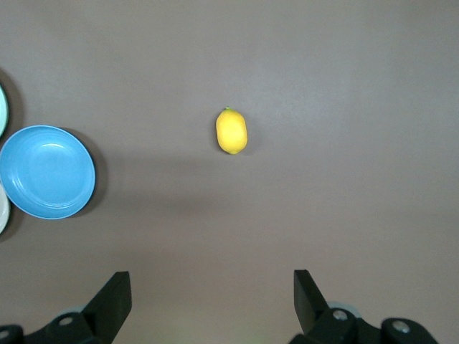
Camera distance of the lemon? [inches] 20.8
Teleop here, how wide is the lemon so I can set the jaws? [inches] 2.4
wondering how long the lemon is
[inches] 3.8
